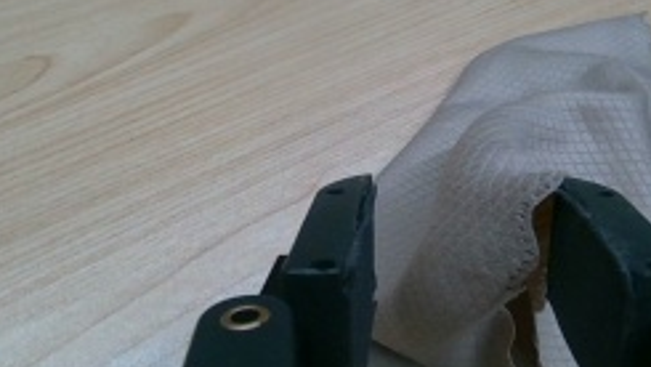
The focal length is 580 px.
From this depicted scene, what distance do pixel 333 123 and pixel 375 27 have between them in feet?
0.181

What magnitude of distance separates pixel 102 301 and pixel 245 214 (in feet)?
0.146

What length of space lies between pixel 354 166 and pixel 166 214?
59 millimetres

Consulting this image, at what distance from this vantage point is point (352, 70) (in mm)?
216

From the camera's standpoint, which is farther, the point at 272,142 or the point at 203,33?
the point at 203,33

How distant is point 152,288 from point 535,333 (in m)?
0.102

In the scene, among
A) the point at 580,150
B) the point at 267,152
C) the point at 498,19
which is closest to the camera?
the point at 580,150

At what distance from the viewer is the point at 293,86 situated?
0.210 metres

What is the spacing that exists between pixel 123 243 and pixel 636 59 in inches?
7.30

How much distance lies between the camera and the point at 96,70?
0.211 m

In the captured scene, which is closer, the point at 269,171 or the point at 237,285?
the point at 237,285

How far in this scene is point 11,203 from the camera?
0.178 metres

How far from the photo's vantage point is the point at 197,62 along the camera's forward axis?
8.48 inches

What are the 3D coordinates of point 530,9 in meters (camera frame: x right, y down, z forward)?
(0.090, -0.076, 0.244)

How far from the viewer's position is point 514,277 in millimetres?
99

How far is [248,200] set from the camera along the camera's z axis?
180mm

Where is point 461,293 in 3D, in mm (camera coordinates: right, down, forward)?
(27, 22, 111)

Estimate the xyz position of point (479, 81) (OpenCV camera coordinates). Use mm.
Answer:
(55, -36, 200)

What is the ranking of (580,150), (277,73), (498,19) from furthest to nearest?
1. (498,19)
2. (277,73)
3. (580,150)

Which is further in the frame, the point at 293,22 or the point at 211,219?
the point at 293,22

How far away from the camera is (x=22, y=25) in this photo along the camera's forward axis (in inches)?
8.78

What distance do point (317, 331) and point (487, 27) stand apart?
0.632 ft

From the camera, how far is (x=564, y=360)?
0.137 metres
